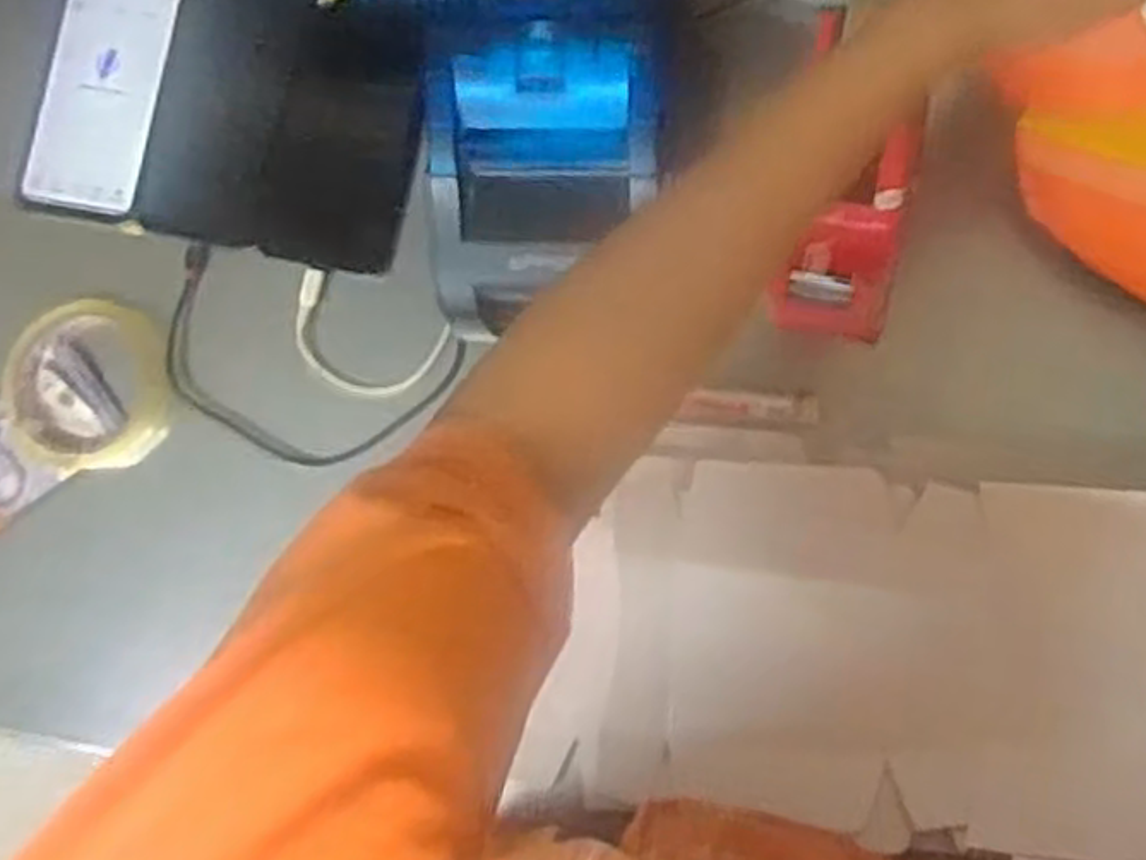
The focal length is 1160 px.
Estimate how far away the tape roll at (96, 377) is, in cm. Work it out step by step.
Edges: (88, 298), (87, 473)
Real size ≈ 10.0 cm
Size in the image = √((88 − 87)² + (473 − 298)²) = 175 px
Distance from the camera = focal length × real size ÷ size in the image = 1160 × 10.0 ÷ 175 = 66.3 cm
